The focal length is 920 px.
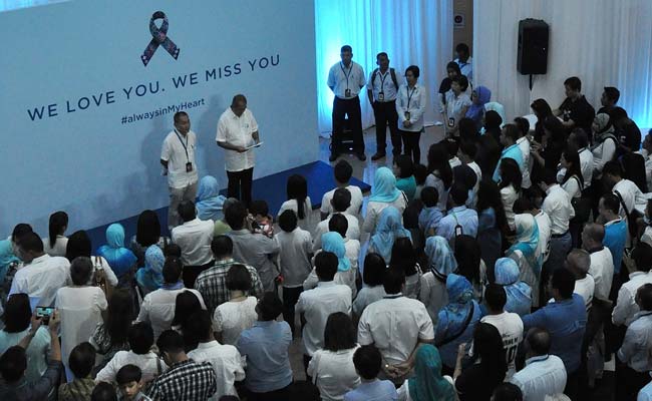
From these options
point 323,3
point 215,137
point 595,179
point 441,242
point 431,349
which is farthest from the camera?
point 323,3

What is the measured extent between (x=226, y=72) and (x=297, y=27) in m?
1.22

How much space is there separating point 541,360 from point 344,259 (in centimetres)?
186

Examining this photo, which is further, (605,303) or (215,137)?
(215,137)

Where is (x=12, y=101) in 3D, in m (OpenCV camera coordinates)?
(-3.13, -0.99, 9.16)

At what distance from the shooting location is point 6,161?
9.25 meters

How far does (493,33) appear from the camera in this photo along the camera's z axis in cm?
1213

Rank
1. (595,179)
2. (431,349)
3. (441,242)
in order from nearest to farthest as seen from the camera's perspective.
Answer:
(431,349)
(441,242)
(595,179)

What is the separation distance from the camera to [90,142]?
987 cm

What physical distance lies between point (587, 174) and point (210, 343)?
486 centimetres

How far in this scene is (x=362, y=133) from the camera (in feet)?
43.1

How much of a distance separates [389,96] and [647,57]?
3.40 metres

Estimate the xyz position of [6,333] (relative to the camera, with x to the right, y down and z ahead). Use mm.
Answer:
(-1994, 829, 5715)

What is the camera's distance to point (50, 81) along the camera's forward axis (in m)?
9.38

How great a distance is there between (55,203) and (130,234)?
0.85 metres

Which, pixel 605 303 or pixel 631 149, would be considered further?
pixel 631 149

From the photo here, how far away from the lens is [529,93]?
12.2m

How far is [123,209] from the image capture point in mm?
10367

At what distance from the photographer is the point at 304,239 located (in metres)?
7.28

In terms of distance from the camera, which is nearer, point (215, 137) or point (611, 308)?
point (611, 308)

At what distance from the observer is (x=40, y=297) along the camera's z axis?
21.3ft

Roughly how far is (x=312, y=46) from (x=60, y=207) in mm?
3901

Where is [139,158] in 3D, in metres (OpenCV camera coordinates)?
(-2.10, -0.47, 10.32)
